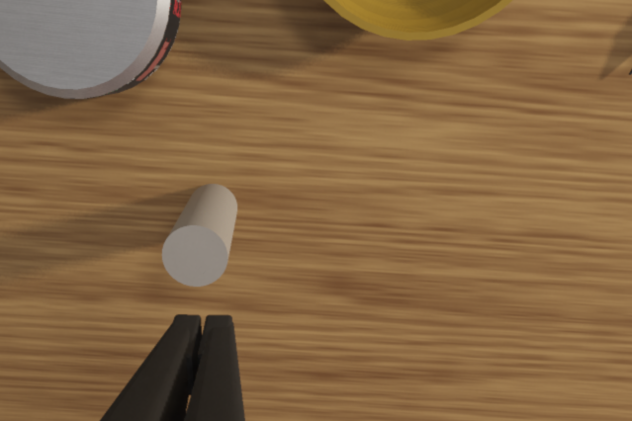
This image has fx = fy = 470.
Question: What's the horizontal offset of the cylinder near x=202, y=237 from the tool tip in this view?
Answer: Left 1.0cm.

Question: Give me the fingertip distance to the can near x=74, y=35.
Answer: About 14.1cm.

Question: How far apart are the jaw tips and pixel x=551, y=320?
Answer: About 23.7cm.

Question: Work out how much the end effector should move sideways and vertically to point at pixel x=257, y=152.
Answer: Right 1.0cm, then up 1.2cm.

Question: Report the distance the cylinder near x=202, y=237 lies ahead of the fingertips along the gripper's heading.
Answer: About 7.2cm.

